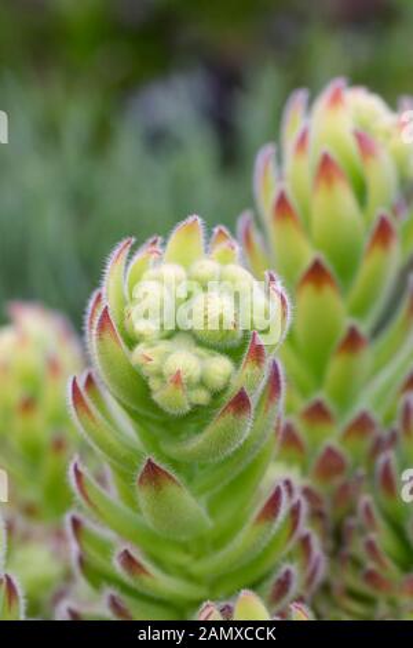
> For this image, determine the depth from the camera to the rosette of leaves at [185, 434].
About 36.6 cm
